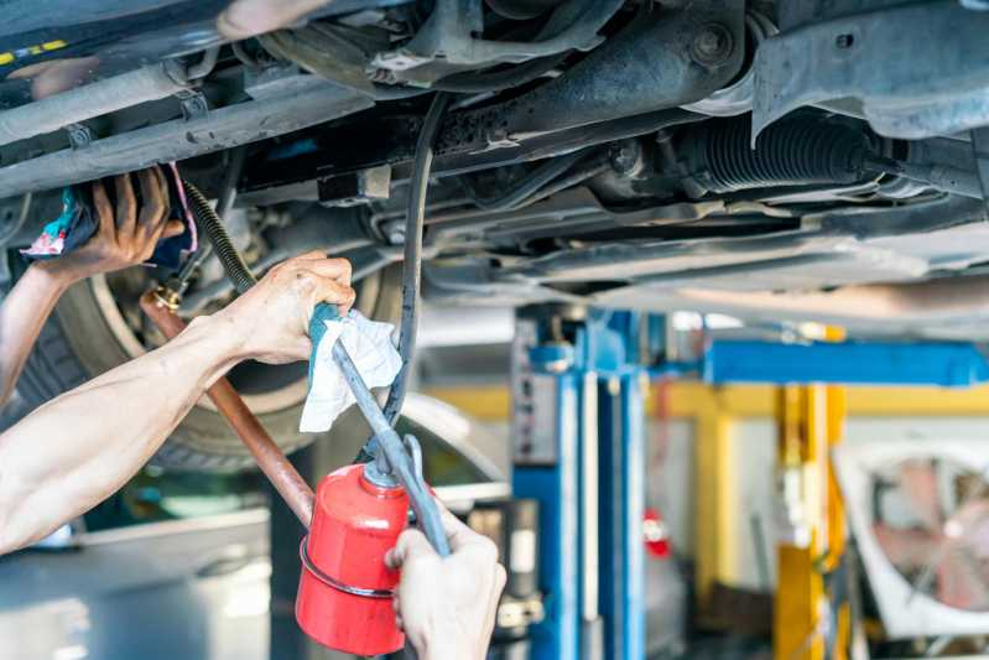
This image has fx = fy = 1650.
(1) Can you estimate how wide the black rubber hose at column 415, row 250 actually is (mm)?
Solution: Roughly 14 millimeters
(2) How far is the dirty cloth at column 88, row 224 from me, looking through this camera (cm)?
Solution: Roughly 165.1 centimeters
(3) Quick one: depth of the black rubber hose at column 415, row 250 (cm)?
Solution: Roughly 148.6 centimeters
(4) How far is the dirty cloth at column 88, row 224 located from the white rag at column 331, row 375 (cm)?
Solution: Roughly 40.0 centimeters
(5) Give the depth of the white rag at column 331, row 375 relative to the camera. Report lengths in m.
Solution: Roughly 1.391 meters
